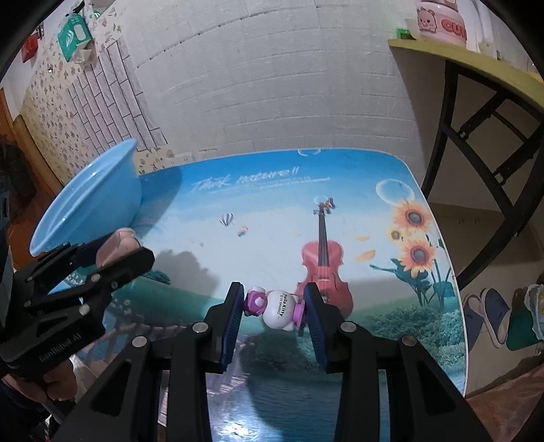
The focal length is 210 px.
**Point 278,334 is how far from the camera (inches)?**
about 5.4 inches

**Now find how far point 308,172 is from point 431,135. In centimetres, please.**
about 65.5 centimetres

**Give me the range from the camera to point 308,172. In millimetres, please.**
about 257 millimetres

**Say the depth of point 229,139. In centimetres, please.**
about 74.9 centimetres

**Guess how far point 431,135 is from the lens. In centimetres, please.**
about 52.7 centimetres

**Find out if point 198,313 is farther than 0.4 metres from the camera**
no

